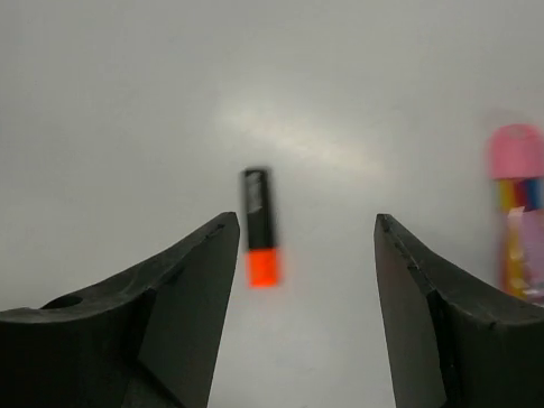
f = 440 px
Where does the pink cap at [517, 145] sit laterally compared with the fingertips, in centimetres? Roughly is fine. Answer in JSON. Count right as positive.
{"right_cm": 15}

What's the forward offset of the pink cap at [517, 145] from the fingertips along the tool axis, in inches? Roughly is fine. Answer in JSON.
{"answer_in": 6}

